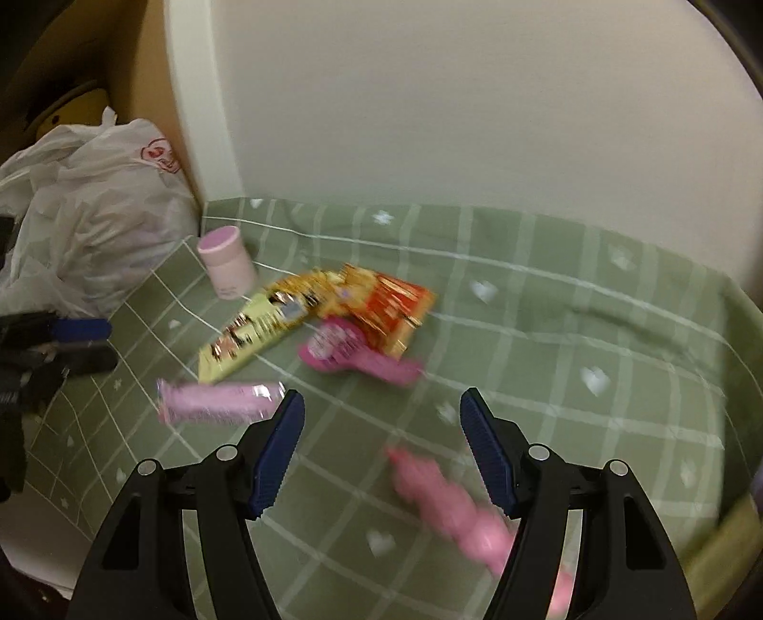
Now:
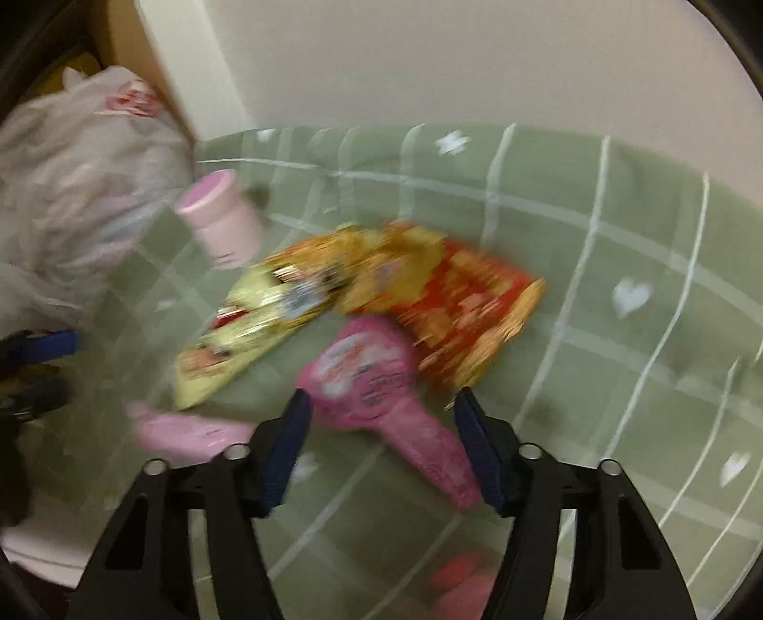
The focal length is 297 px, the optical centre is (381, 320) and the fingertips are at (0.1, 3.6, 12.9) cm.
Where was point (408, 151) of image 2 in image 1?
[357, 223]
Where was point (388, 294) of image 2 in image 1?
[348, 303]
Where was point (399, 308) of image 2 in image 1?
[354, 311]
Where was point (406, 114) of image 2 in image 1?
[356, 199]
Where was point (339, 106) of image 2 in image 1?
[313, 189]
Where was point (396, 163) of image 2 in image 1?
[349, 230]
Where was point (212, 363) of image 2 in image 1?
[231, 349]
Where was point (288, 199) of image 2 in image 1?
[273, 251]
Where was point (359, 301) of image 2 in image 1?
[329, 309]
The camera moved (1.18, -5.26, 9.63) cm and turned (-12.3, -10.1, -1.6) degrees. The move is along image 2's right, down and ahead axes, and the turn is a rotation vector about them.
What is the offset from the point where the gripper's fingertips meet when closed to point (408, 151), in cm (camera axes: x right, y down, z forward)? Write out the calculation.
In image 1: (357, 223)
Lens distortion: too large to triangulate
Estimated depth ~ 13.9 cm
Right of the camera ~ 1.4 cm
Down from the camera ~ -9.0 cm
Offset = (right, down, depth) - fingertips = (1.4, -9.0, 13.9) - (0.1, 3.6, 12.9) = (1.3, -12.6, 1.0) cm
Is that point where the fingertips would close? no
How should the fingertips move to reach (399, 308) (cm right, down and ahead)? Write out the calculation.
In image 1: (354, 311)
Lens distortion: small
With the camera's turn undone = (354, 311) rotated by (12.3, 10.1, 1.6) degrees = (408, 246)
Parallax in y = 246 - 308 = -62 px
Pixels from centre = 246 - 320 = -74 px
Depth = (focal length * move down - pixels from centre * move ahead) / parallax = (297 * (-5.26) - (-74) * 9.63) / (-62) = (-1562.22 - (-712.62)) / (-62) = -849.6 / (-62) = 13.7 cm
Right of the camera = (x - centre x) * depth / focal length = (399 - 381) * 13.7 / 297 = 0.8 cm
Down from the camera = (y - centre y) * depth / focal length = (308 - 320) * 13.7 / 297 = -0.6 cm
Offset = (right, down, depth) - fingertips = (0.8, -0.6, 13.7) - (0.1, 3.6, 12.9) = (0.7, -4.2, 0.8) cm
Is that point where the fingertips would close? no
